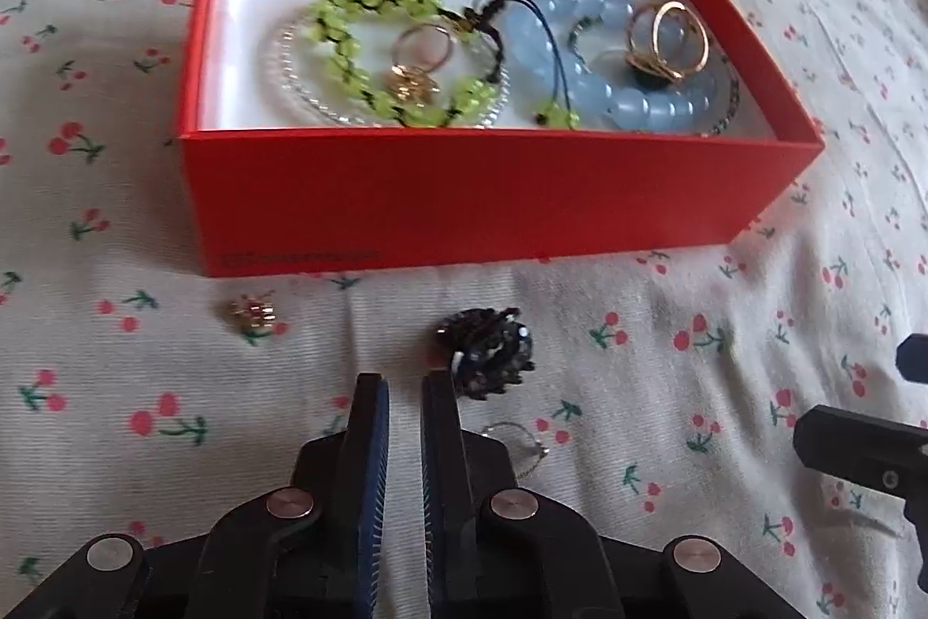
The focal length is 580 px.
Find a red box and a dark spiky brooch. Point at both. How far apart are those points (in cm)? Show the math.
Red box: pixel (291, 199), depth ≈ 12.4 cm
Dark spiky brooch: pixel (488, 348), depth ≈ 14.6 cm
Offset across the image ≈ 5.9 cm
Depth offset = 14.6 − 12.4 = 2.2 cm
Total distance = √(offset across the image² + depth offset²) = √(5.9² + 2.2²) = 6.3 cm
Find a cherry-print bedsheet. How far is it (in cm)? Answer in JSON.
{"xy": [16, 369], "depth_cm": 12.1}
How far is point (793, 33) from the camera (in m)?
0.269
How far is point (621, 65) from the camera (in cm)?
17.4
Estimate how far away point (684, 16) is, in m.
0.177
